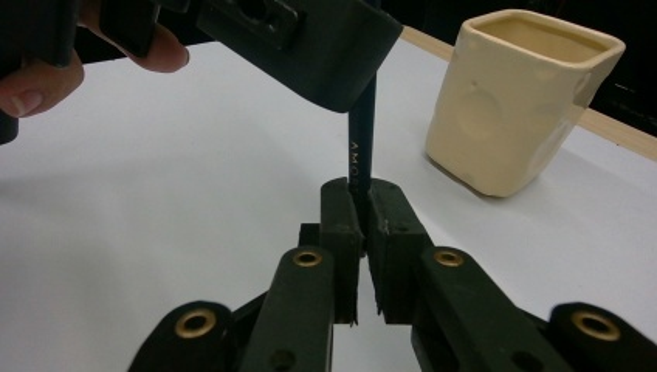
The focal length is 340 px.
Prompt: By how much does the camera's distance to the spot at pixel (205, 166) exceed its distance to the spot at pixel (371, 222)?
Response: about 17.8 centimeters

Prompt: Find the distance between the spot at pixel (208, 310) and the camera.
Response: about 5.7 centimeters

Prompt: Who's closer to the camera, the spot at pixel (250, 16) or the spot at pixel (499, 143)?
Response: the spot at pixel (250, 16)

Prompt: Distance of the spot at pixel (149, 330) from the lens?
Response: about 17.2 centimeters

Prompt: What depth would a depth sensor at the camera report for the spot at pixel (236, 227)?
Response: about 22.5 centimeters

